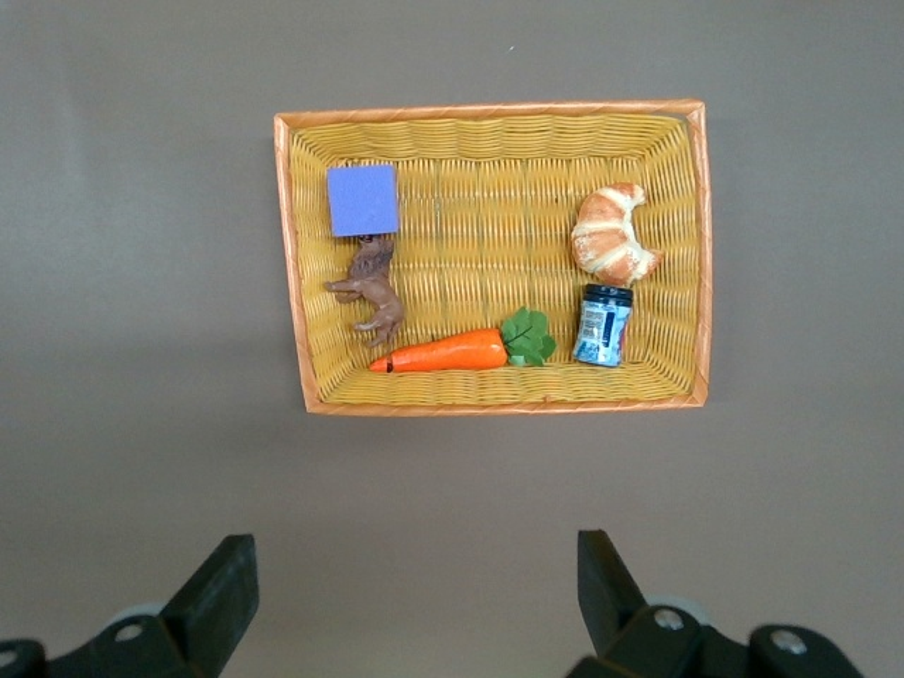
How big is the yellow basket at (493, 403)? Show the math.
Physical size: about 38.9 cm
Opposite edges: (286, 265), (713, 252)
Size in pixels = sqrt((713 - 286)^2 + (265 - 252)^2) = 427 px
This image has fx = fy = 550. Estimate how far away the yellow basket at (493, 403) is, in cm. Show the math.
Distance = focal length * physical size / size in pixels = 550 * 38.9 / 427 = 50.1 cm
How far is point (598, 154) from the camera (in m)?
0.538
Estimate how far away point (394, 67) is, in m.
0.543
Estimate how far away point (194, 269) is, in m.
0.572
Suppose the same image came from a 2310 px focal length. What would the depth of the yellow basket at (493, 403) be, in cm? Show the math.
Distance = focal length * physical size / size in pixels = 2310 * 38.9 / 427 = 210.4 cm
